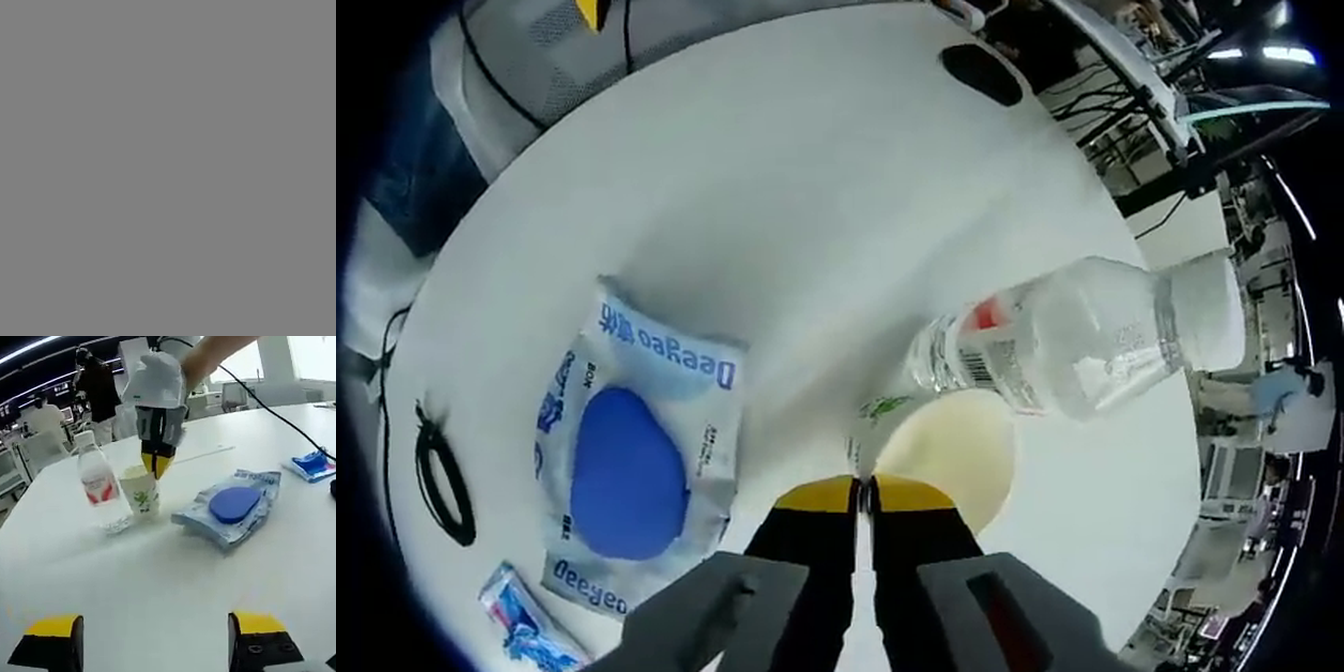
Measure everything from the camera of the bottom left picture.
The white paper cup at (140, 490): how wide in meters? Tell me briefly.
Somewhere near 0.054 meters.
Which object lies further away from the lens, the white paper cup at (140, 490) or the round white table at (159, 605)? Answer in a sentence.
That would be the white paper cup.
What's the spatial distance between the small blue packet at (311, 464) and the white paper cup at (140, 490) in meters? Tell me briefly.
Estimated: 0.378 meters.
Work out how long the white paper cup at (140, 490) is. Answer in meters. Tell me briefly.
About 0.099 meters, I think.
